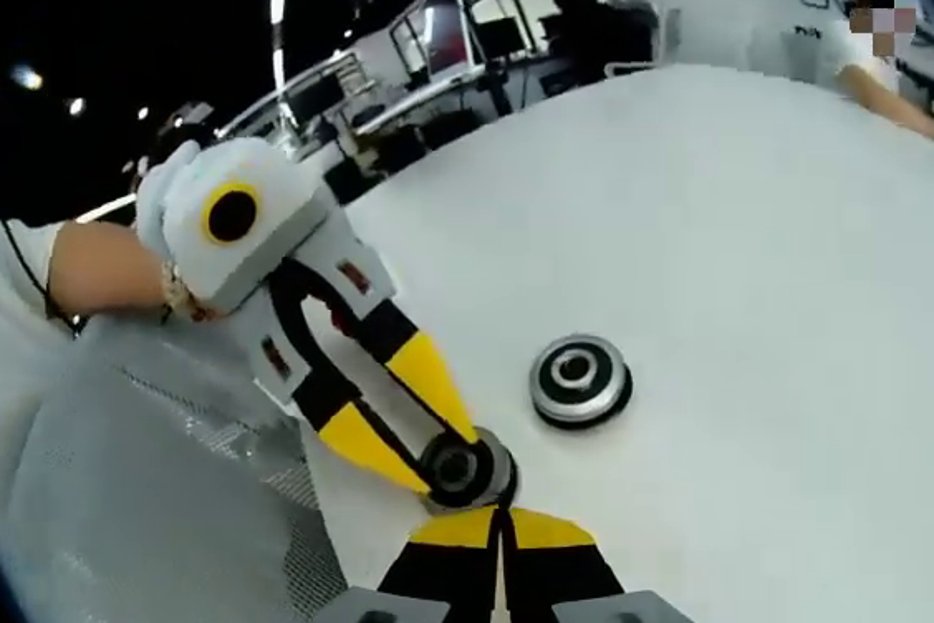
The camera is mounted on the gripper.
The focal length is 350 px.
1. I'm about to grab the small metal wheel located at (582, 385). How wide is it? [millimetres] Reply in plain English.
A grasp on the small metal wheel located at (582, 385) requires a jaw opening of about 41 millimetres.
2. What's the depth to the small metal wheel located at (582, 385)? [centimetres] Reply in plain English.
The small metal wheel located at (582, 385) sits 13.5 centimetres from the camera.
